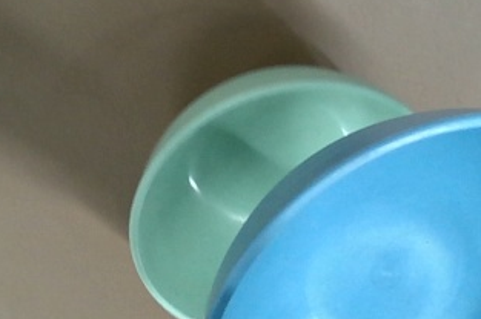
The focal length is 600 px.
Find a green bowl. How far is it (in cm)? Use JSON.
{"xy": [229, 189], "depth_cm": 28.1}
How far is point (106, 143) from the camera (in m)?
0.272
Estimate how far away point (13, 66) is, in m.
0.247
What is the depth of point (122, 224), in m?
0.296
